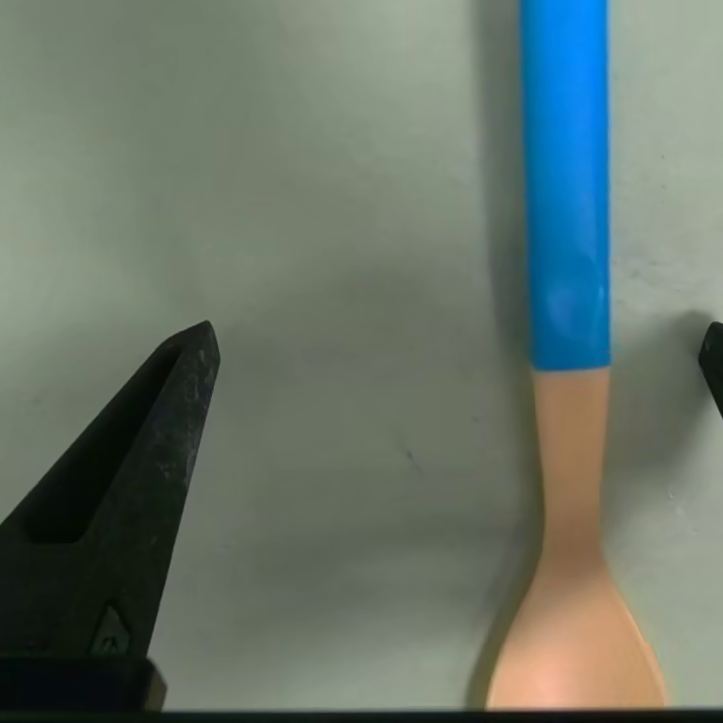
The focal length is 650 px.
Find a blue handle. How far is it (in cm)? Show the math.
Location: (569, 61)
Opposite edges: (526, 185), (608, 184)
Apparent size = √((608 − 526)² + (185 − 184)²) = 82 px
Actual size ≈ 1.4 cm
Depth = focal length × actual size / apparent size = 650 × 1.4 / 82 = 11.1 cm
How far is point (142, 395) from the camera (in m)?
0.10
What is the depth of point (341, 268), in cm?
12.9
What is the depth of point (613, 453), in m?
0.13
